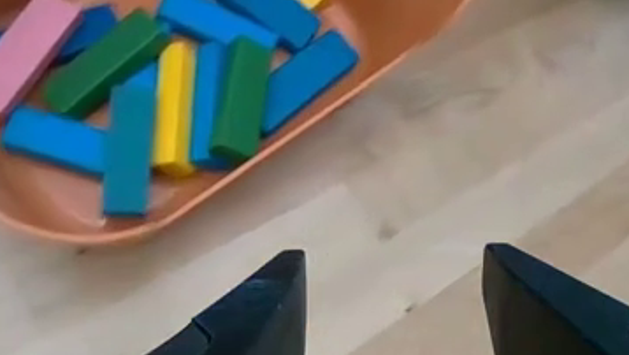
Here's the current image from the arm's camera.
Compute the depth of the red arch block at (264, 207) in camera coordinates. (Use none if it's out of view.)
none
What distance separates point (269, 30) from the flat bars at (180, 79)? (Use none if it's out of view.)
Best guess: 3 inches.
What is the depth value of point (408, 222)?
Looks like 15 inches.
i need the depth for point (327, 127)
About 15 inches.
